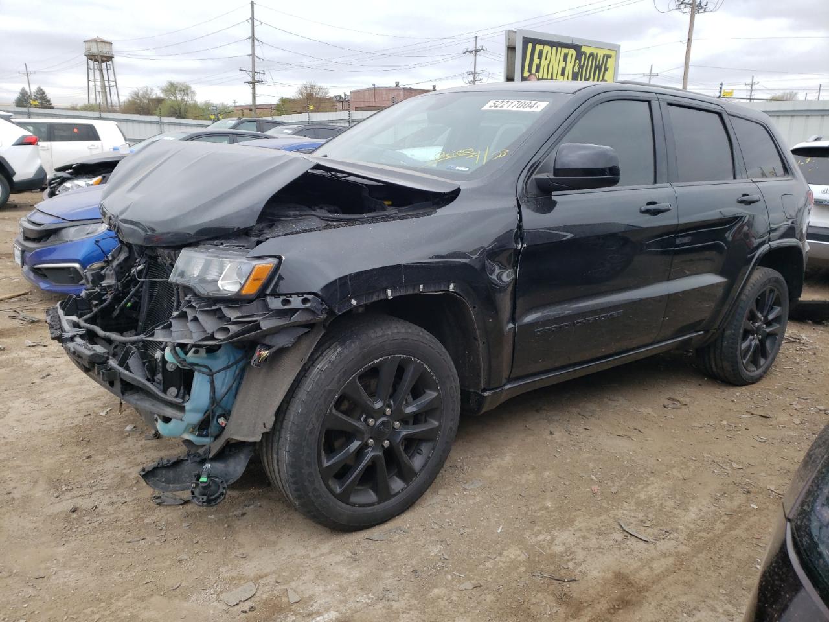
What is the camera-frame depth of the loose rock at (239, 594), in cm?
232.8
